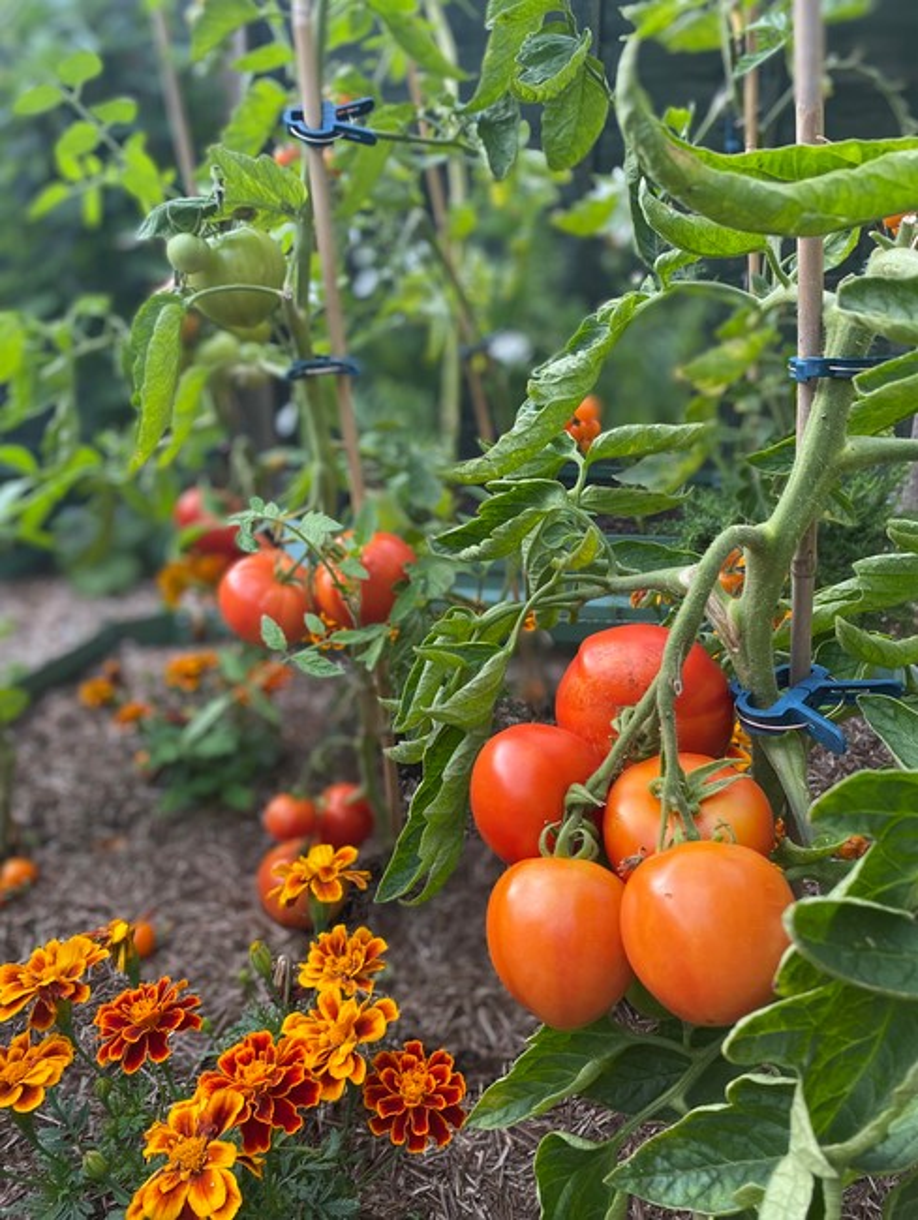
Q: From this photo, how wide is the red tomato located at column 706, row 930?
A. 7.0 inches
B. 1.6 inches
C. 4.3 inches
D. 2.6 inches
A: D. 2.6 inches
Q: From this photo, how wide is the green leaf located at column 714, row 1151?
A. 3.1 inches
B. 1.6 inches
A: B. 1.6 inches
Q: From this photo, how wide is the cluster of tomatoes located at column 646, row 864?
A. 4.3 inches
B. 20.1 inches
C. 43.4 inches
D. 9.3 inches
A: A. 4.3 inches
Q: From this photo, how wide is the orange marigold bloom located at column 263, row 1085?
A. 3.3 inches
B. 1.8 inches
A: B. 1.8 inches
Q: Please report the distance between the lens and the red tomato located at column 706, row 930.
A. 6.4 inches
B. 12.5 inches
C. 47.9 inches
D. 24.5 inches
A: D. 24.5 inches
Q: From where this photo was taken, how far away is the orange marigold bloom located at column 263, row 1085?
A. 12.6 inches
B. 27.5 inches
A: B. 27.5 inches
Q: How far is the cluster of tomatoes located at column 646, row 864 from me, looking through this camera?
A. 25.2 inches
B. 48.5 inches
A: A. 25.2 inches
